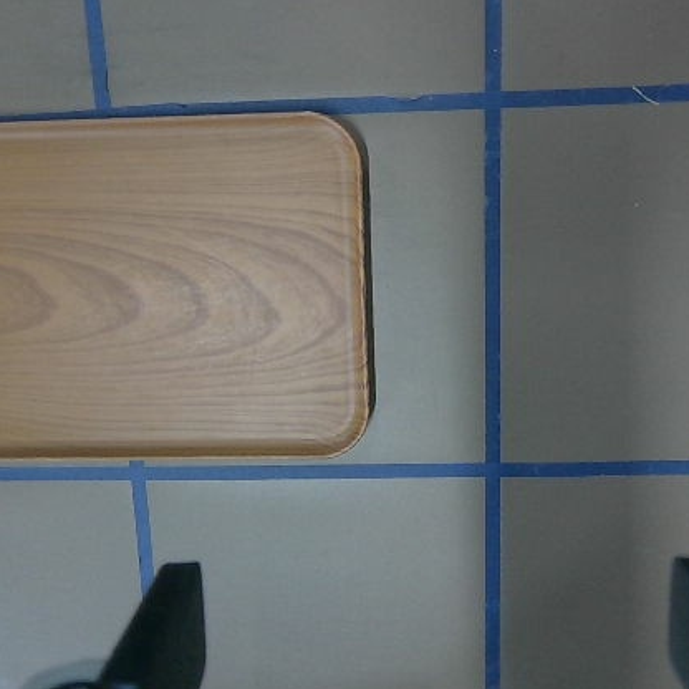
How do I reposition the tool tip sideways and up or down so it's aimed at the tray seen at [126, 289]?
left: 17.6 cm and up: 2.8 cm

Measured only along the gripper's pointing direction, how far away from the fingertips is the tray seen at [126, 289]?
34.7 cm

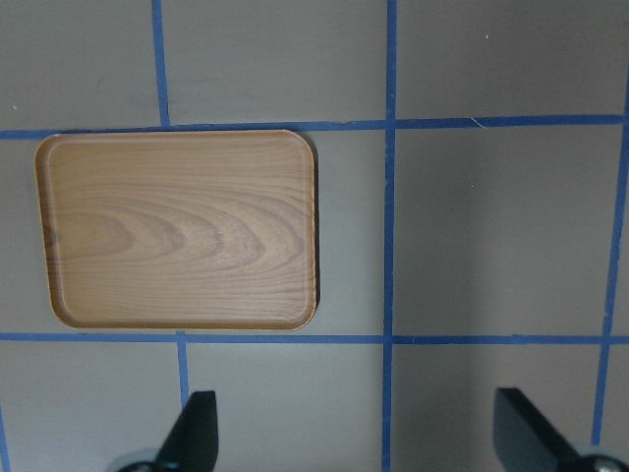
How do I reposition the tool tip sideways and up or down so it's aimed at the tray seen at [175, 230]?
left: 17.5 cm and up: 2.5 cm

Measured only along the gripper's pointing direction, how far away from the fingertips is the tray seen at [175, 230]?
35.8 cm

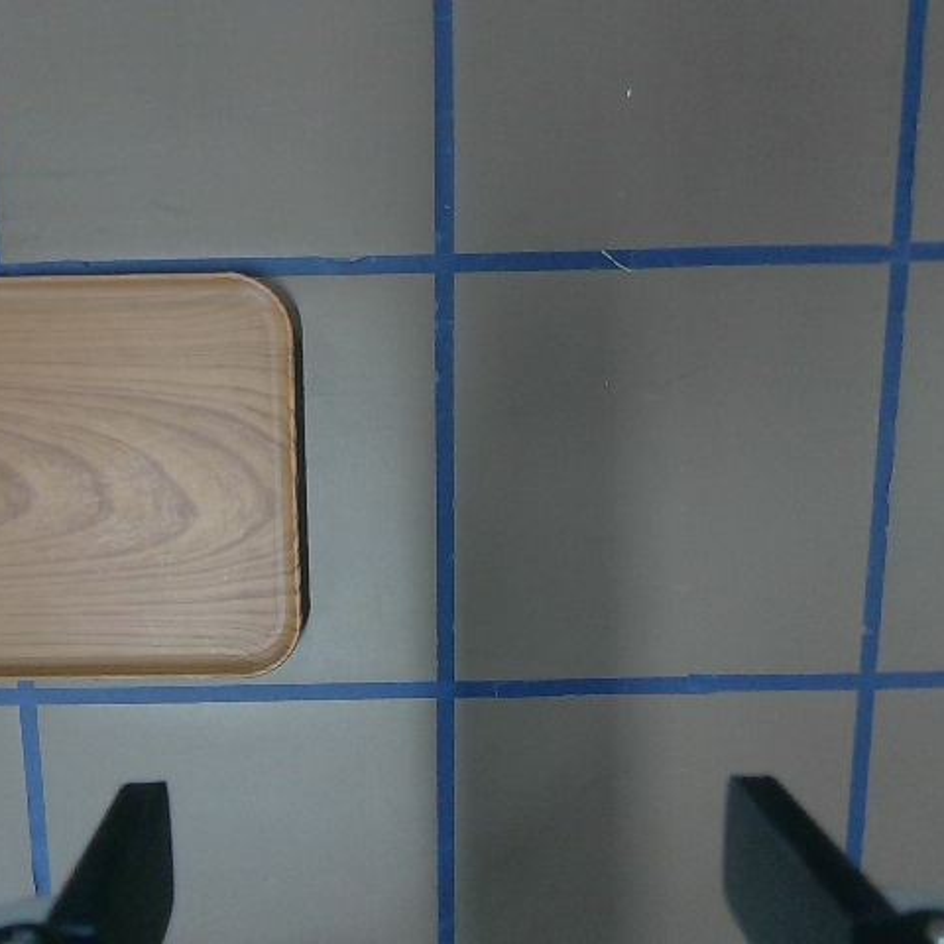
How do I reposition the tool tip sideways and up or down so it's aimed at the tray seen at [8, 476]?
left: 21.6 cm and up: 1.7 cm

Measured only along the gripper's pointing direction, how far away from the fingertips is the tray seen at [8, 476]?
34.8 cm

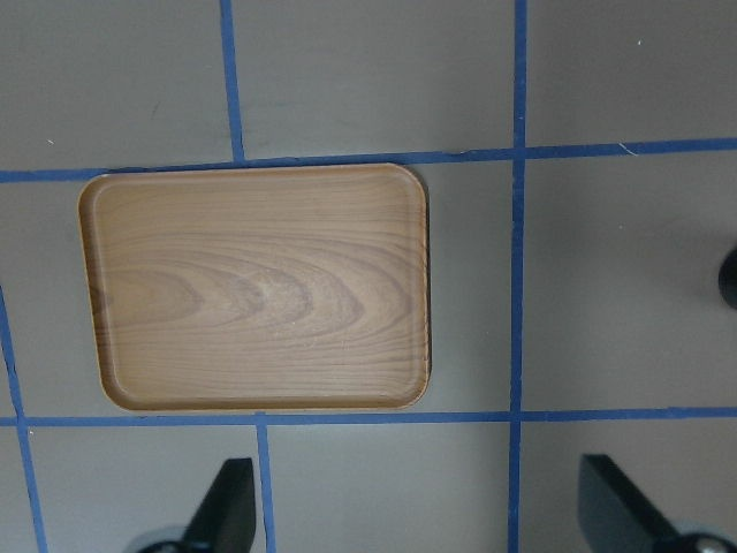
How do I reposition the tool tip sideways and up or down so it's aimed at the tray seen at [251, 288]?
left: 12.5 cm and up: 1.1 cm

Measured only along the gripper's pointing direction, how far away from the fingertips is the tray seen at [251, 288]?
33.3 cm

